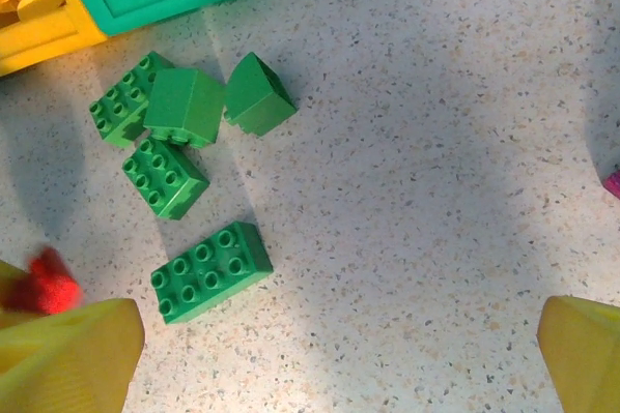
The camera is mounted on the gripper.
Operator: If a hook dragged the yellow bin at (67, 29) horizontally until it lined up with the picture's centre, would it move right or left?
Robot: right
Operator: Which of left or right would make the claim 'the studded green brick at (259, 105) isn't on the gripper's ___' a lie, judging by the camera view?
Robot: left
